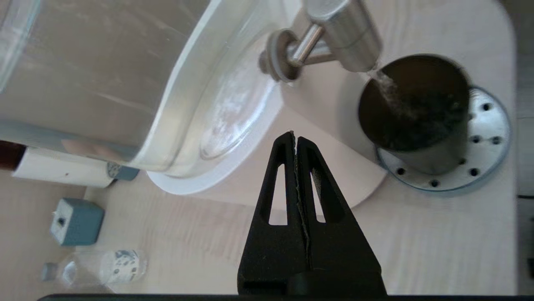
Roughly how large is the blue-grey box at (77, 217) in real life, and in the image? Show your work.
Actual size ≈ 13.8 cm
Endpoints: (71, 245), (82, 199)
Size in the image = √((82 − 71)² + (245 − 199)²) = 47 px
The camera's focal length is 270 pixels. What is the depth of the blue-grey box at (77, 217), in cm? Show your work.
Depth = focal length × actual size ÷ size in the image = 270 × 13.8 ÷ 47 = 79.3 cm
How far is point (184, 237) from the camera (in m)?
0.574
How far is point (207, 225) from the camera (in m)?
0.537
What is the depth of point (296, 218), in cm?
8.3
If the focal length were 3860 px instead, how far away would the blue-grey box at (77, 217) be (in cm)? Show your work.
Depth = focal length × actual size ÷ size in the image = 3860 × 13.8 ÷ 47 = 1133.4 cm
